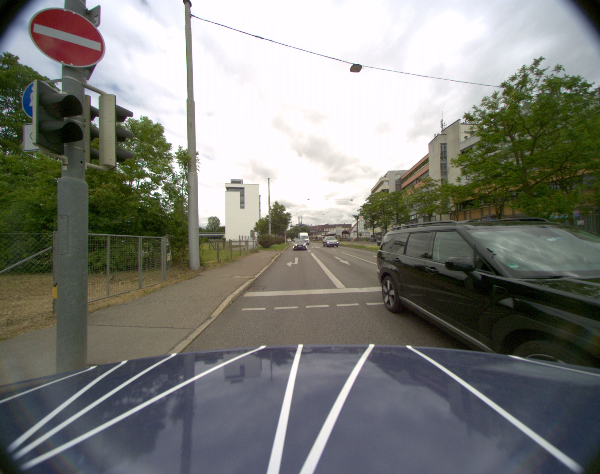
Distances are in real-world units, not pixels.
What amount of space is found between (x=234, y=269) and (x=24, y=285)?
6561 mm

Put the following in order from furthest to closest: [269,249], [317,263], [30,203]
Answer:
[269,249]
[317,263]
[30,203]

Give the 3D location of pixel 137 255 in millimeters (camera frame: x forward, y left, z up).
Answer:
(5894, 4589, -461)

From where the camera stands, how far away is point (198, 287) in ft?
22.6

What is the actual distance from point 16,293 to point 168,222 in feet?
14.8

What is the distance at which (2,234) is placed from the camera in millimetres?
6322

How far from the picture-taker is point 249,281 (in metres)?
8.07

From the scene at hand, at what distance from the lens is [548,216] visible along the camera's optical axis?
7.30 meters

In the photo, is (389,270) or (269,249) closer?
(389,270)

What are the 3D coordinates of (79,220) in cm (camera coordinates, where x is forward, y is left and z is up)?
(729, 765, 64)

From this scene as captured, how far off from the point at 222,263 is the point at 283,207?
29.7 meters

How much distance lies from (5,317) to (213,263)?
7588mm

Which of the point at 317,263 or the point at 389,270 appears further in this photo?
the point at 317,263

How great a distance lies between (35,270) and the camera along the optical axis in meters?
7.13

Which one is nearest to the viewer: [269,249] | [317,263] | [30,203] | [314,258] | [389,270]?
[389,270]

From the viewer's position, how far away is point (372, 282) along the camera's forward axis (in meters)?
5.20

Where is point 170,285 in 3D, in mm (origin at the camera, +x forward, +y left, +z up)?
(7156, 4439, -1564)

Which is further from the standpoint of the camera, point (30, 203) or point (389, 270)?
point (30, 203)

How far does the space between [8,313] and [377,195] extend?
56.7m

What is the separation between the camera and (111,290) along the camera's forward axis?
645cm

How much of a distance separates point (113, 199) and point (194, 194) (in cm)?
258

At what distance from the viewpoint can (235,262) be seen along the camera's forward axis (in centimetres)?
1329

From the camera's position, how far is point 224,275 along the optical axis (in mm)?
9139
